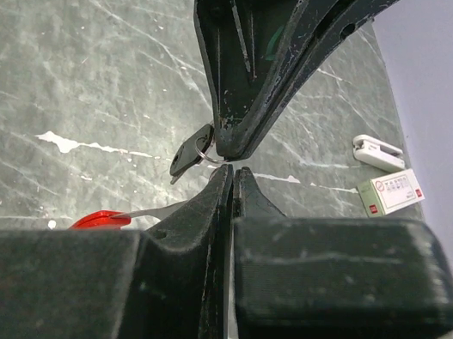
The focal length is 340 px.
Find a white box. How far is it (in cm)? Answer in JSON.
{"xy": [388, 194], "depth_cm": 51.7}
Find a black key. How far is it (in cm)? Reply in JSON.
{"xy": [186, 158], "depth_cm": 17.8}
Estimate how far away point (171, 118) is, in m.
0.417
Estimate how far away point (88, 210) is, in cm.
32.7
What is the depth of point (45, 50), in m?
0.370
